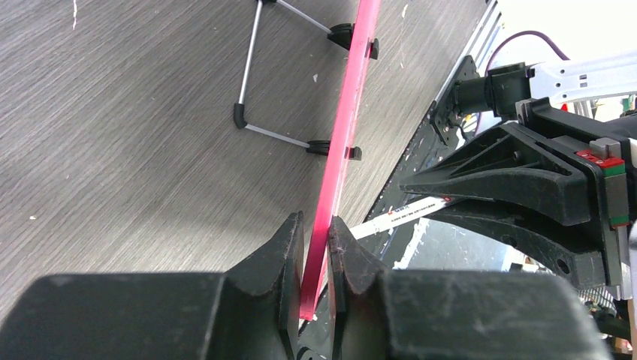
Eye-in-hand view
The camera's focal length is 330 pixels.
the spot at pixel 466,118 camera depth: 630 mm
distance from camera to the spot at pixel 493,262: 743 mm
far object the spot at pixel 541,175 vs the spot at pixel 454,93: the spot at pixel 454,93
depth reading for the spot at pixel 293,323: 101 mm
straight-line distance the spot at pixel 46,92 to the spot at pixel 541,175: 324 mm
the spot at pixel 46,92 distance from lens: 239 mm
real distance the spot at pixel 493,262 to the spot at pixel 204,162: 699 mm
